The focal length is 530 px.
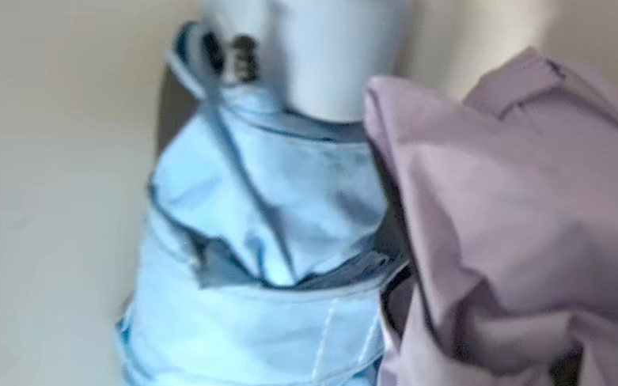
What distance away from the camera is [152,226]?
0.122m

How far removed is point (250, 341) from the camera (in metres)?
0.122

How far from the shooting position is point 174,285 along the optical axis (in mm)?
121

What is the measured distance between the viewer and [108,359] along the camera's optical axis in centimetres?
16.7

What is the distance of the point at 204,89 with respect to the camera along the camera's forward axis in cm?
10.3

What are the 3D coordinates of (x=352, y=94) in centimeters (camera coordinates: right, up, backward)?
(0.9, 1.7, -10.1)

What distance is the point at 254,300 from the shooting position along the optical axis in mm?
115

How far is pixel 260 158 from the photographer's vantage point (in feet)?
0.332

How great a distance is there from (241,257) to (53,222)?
0.050 metres

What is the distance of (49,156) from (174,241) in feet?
0.114

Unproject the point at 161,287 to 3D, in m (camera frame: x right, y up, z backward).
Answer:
(-0.028, -0.018, -0.125)

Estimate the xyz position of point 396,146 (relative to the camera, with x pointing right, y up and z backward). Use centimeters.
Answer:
(1.2, 0.6, -7.4)

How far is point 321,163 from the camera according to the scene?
102mm

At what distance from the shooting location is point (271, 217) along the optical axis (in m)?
0.107
